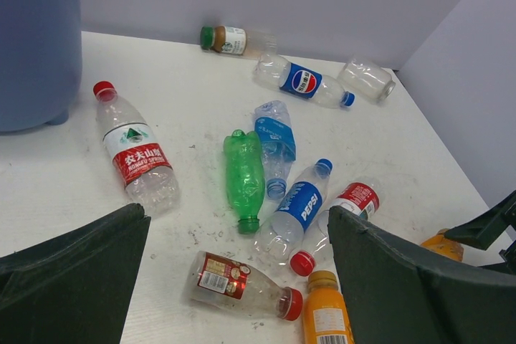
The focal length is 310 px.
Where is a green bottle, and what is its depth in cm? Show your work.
Pixel: (242, 150)
Edge pixels: (241, 131), (248, 234)
Size in pixels = sqrt((248 - 241)^2 + (234 - 131)^2) = 103 px
Real size: about 15.9 cm
Distance = focal length * real size / size in pixels = 310 * 15.9 / 103 = 47.9 cm
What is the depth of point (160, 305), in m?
0.38
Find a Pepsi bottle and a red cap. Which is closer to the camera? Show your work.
Pepsi bottle: pixel (280, 74), depth: about 65.4 cm
Red cap: pixel (302, 261), depth: about 42.6 cm
Comparison: 42.6 < 65.4
Answer: red cap
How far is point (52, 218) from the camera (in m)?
0.39
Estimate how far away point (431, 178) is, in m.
0.69
